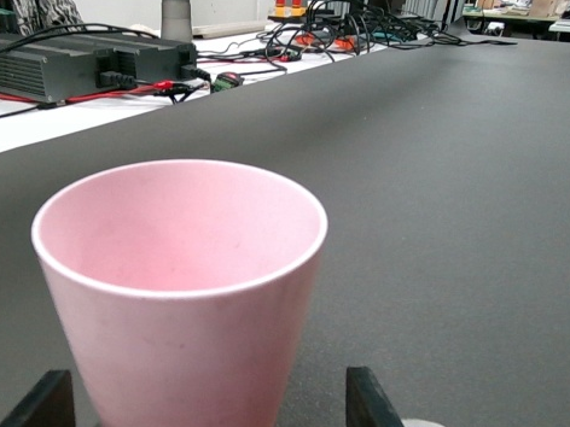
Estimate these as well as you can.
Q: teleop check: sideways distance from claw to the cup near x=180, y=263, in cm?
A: Centering the tool tip on the cup near x=180, y=263 calls for a sideways translation of 1.1 cm to the left.
